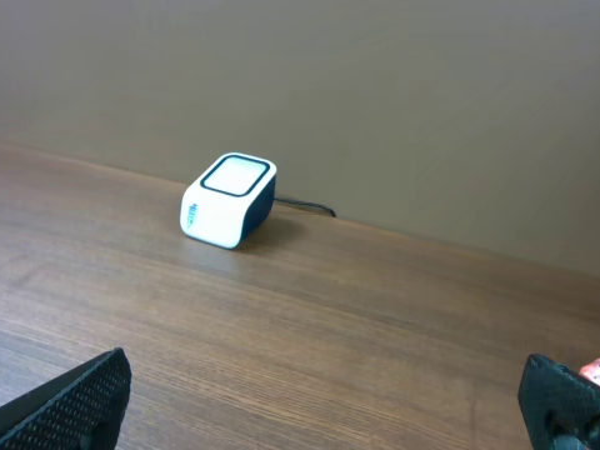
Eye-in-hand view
The distance between the lens and point (x=548, y=105) is 50 centimetres.
Seen from the camera, point (x=90, y=220) lies at a depth of 55 centimetres.
Between point (x=208, y=405) and point (x=75, y=119), the one lying at greater depth is point (x=75, y=119).
Of point (x=374, y=388) and point (x=479, y=23), the one sitting further away is point (x=479, y=23).
From the viewpoint of this photo, point (x=521, y=55) is 49 centimetres away.
Point (x=521, y=55) lies at a distance from point (x=374, y=388) of about 44 centimetres.
